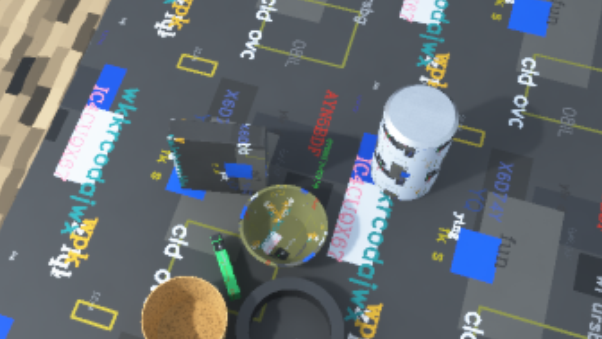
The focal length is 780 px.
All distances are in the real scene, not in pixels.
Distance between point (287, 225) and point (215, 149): 11.7 cm
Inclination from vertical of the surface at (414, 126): 90 deg
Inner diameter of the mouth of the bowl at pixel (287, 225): 7.8 cm
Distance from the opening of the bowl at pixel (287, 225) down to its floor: 3.2 cm
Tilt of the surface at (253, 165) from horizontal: 90 deg
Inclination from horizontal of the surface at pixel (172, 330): 0 deg
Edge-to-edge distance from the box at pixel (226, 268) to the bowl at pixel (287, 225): 2.1 cm
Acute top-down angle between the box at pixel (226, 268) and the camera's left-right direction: 71 deg
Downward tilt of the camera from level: 64 deg
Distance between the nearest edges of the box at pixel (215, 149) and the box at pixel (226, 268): 5.1 cm
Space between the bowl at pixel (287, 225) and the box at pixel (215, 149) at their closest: 0.7 cm
